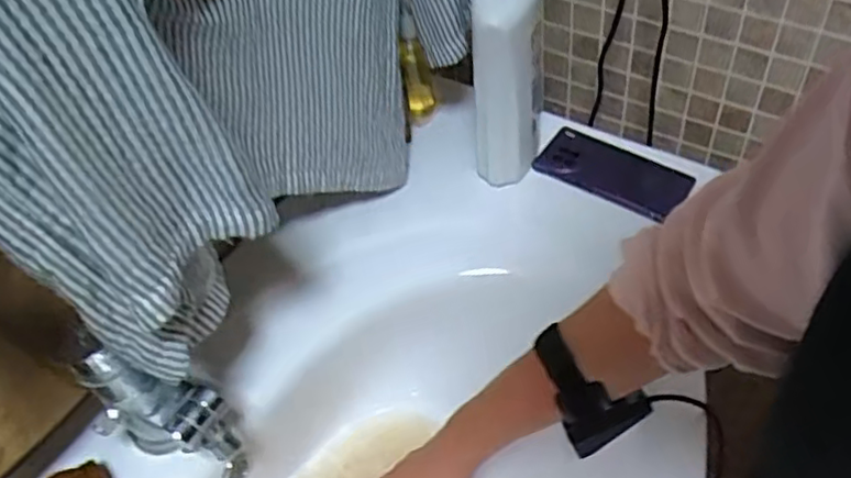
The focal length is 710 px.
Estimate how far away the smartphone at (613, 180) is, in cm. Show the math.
Opposite edges: (544, 146), (682, 202)
Actual size across the line of sight ≈ 16.2 cm
Apparent size = √((682 - 544)² + (202 - 146)²) = 149 px
Depth = focal length × actual size / apparent size = 710 × 16.2 / 149 = 77.2 cm
